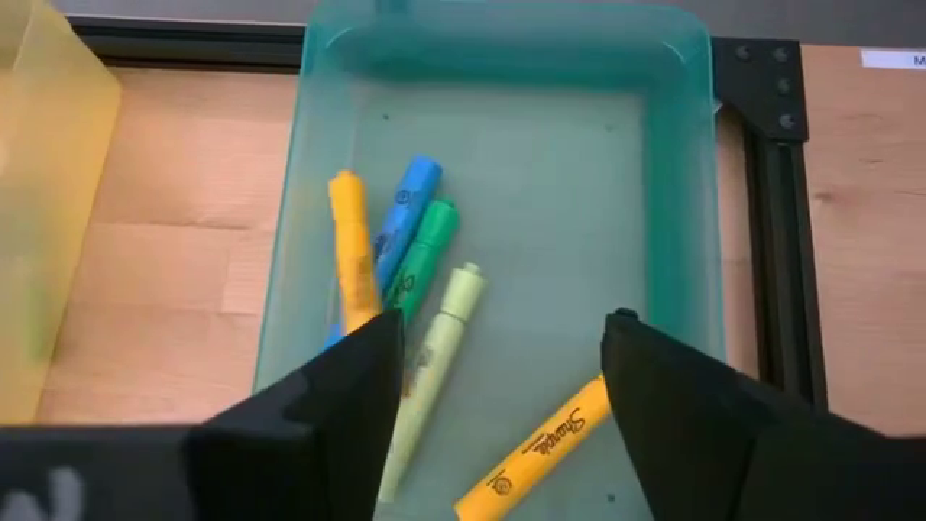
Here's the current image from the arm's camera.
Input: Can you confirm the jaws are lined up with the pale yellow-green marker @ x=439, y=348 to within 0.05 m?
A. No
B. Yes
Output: A
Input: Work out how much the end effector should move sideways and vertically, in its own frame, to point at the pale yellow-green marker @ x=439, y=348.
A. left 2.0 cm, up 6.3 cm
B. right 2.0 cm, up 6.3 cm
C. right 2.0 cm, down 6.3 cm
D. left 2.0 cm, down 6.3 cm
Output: D
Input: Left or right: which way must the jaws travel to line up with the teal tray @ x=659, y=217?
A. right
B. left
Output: A
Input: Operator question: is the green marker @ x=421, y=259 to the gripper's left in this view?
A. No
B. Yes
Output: B
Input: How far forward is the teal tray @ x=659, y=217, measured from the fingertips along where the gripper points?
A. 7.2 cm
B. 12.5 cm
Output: B
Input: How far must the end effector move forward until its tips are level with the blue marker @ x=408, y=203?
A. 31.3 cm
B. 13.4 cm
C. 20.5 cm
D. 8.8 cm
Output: B
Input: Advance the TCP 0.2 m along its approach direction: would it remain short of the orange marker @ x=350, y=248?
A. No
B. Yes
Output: A
